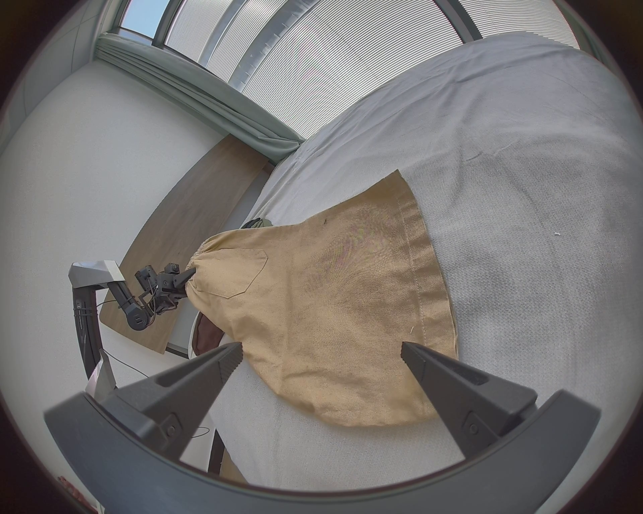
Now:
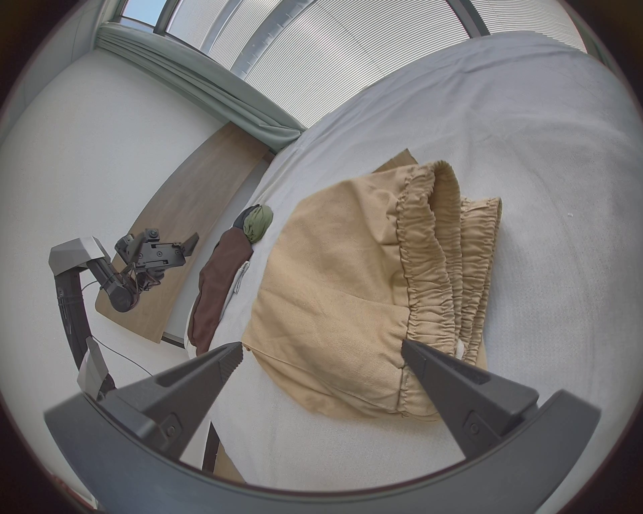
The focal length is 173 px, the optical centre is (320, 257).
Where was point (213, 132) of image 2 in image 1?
[214, 145]
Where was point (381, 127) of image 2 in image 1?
[376, 143]
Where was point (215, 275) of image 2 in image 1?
hidden
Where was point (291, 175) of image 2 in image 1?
[290, 189]
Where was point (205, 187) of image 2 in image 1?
[206, 200]
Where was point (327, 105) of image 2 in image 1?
[324, 117]
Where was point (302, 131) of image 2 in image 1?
[301, 142]
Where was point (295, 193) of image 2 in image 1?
[294, 208]
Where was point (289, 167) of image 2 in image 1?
[288, 181]
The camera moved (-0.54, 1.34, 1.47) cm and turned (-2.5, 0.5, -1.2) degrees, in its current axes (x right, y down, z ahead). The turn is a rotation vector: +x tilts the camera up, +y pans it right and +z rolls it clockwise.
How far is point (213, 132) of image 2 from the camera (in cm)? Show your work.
Match in image 1: (214, 145)
Lens distortion: too large to triangulate
Estimated depth ≈ 95.5 cm
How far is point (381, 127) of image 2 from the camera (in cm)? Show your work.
Match in image 1: (376, 143)
Lens distortion: too large to triangulate
Estimated depth ≈ 29.2 cm
